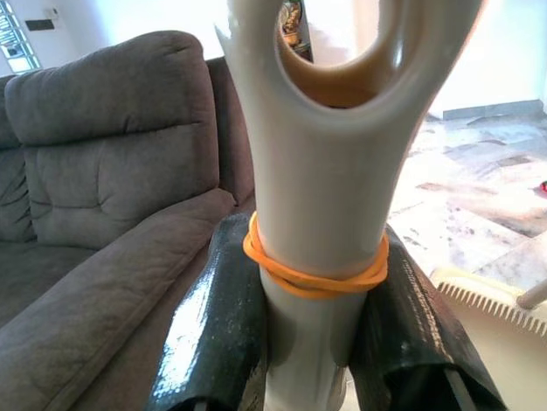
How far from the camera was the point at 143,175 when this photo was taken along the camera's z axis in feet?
2.767

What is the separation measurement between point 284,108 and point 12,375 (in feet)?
1.882

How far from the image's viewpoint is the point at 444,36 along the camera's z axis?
0.184 feet

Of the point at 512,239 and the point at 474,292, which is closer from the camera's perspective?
the point at 474,292

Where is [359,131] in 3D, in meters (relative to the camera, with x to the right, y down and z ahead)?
(0.015, -0.013, 0.061)

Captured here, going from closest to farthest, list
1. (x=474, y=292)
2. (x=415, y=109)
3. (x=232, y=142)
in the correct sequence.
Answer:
(x=415, y=109) → (x=474, y=292) → (x=232, y=142)

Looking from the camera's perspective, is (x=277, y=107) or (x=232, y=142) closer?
(x=277, y=107)

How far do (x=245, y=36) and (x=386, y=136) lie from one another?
0.095 ft

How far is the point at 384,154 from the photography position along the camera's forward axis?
0.064 metres

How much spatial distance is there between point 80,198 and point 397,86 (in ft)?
3.401

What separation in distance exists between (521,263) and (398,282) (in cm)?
128.9

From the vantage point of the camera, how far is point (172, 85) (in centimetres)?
80.9

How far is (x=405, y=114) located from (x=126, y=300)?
62.2 centimetres

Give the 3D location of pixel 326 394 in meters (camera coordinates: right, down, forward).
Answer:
(0.012, 0.042, 0.078)

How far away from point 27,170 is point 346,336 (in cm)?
127.7

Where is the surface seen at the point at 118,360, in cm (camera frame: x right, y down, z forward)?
(-24.2, 24.2, 55.3)

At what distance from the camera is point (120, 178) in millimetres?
871

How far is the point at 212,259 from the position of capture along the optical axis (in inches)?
2.73

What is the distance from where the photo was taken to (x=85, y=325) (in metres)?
0.536

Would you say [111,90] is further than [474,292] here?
Yes

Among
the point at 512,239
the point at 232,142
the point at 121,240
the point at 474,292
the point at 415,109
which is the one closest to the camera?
the point at 415,109

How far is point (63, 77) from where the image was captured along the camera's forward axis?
89.5 cm

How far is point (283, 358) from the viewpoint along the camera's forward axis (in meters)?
0.072
